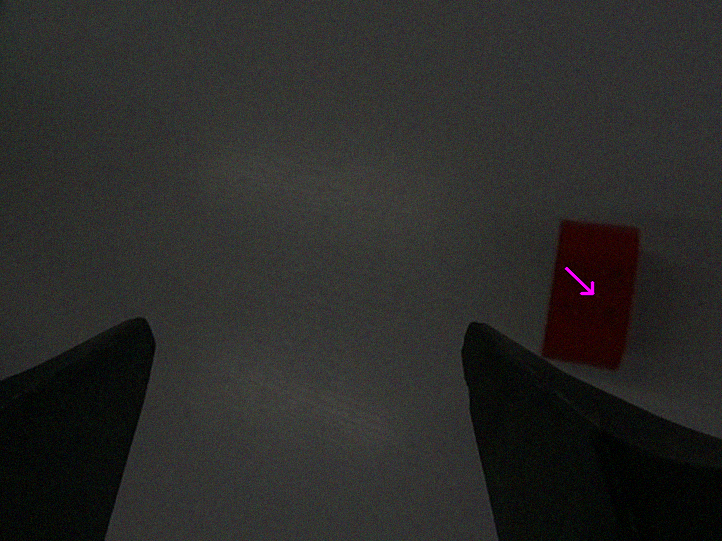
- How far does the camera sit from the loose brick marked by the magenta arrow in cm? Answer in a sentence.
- Looking through the camera, the loose brick marked by the magenta arrow is about 24.1 cm away.
